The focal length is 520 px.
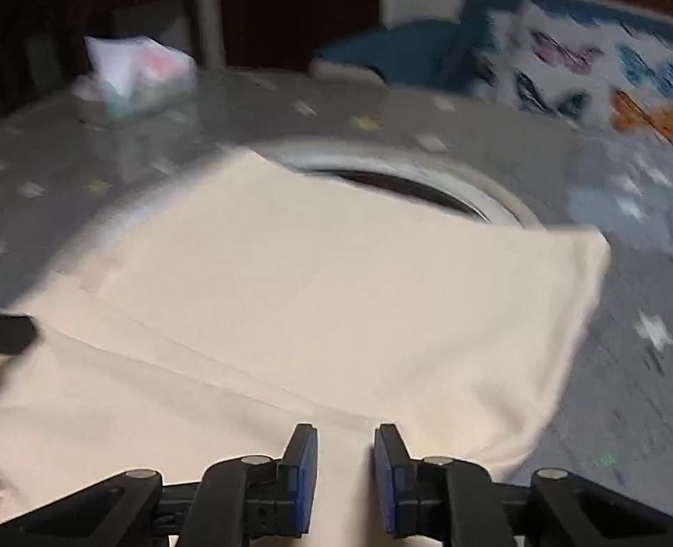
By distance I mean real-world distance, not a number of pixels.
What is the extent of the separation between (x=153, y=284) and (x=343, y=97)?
35.9 centimetres

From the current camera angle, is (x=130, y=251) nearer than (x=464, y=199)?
Yes

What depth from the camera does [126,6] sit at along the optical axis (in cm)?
198.7

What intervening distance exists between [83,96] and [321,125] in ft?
0.97

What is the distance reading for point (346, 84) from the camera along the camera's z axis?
0.61 m

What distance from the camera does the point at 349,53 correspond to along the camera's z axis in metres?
1.33

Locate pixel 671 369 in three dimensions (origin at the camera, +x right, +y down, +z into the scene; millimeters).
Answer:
(171, 46, 226)

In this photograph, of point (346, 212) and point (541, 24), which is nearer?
point (346, 212)

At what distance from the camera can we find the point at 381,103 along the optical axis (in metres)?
0.55

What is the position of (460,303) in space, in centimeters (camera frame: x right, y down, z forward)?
(6.5, 1.5, 27.1)

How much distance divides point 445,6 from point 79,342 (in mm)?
2006

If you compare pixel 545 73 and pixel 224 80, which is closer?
pixel 224 80

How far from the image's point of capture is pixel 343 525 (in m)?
0.16

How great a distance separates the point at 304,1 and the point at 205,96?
6.586 feet

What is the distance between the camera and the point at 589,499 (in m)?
0.08

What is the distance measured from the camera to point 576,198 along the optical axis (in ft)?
1.22

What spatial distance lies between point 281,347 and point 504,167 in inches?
10.35

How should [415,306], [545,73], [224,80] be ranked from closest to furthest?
[415,306], [224,80], [545,73]

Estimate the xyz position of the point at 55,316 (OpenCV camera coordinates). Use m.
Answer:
(-0.148, 0.020, 0.249)

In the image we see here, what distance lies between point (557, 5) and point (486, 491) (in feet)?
5.95

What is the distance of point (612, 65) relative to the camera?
1266 mm

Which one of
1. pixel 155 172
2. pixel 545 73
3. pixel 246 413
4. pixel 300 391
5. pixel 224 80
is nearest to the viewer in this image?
pixel 246 413

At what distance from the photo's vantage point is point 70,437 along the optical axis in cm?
18.9
